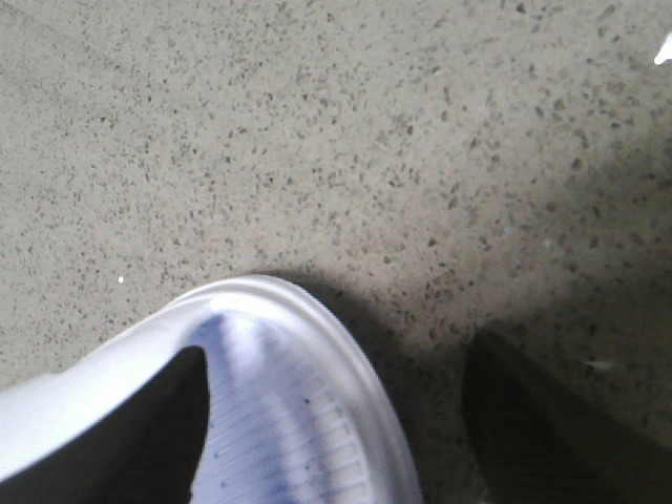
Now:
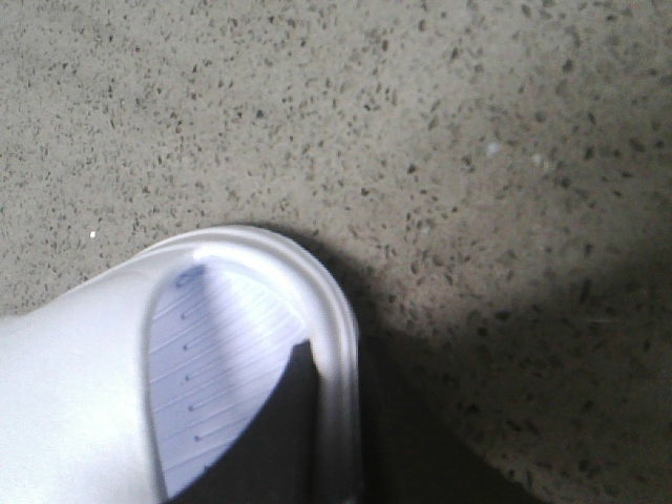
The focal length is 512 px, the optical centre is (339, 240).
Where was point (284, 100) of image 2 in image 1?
[313, 170]
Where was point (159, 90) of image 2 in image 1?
[194, 151]
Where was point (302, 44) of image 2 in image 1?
[333, 122]
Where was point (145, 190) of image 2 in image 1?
[175, 242]
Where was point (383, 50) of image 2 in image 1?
[408, 135]
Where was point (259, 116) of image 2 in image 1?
[290, 182]
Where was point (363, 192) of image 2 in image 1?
[386, 260]
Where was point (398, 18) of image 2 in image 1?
[423, 107]
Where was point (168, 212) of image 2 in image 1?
[197, 264]
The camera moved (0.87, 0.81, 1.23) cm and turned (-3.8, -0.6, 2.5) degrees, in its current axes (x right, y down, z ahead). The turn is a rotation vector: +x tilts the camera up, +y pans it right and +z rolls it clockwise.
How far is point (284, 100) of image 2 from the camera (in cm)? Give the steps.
Match in image 1: (313, 170)
Lens distortion: small
With the camera's turn undone = (313, 170) rotated by (3.8, 0.6, -2.5) degrees = (314, 136)
Disparity in y = 136 - 100 = 36 px
Pixels from centre = 136 - 240 = -104 px
Depth = (focal length · move down - pixels from centre · move ahead) / disparity = (512 · 0.81 - (-104) · 1.23) / 36 = (414.72 - (-127.92)) / 36 = 542.64 / 36 = 15.1 cm
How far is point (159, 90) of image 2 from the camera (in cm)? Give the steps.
Match in image 1: (194, 151)
Lens distortion: small
With the camera's turn undone = (194, 151) rotated by (3.8, 0.6, -2.5) degrees = (193, 122)
Disparity in x = 193 - 159 = 34 px
Pixels from centre = 193 - 339 = -146 px
Depth = (focal length · move right - pixels from centre · move ahead) / disparity = (512 · 0.87 - (-146) · 1.23) / 34 = (445.44 - (-179.58)) / 34 = 625.02 / 34 = 18.4 cm
